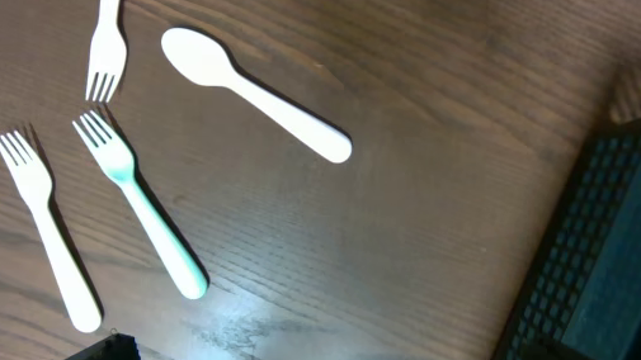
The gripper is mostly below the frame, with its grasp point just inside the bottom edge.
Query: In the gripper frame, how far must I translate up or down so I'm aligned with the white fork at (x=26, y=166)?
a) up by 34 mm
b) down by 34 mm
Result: b) down by 34 mm
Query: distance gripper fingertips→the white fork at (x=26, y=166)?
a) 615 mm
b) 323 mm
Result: b) 323 mm
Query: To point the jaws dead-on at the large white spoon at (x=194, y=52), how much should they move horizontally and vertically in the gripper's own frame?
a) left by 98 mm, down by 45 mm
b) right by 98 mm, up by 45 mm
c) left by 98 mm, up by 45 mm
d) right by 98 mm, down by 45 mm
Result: c) left by 98 mm, up by 45 mm
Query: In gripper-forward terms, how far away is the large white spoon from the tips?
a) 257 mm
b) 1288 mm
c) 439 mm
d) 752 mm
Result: a) 257 mm
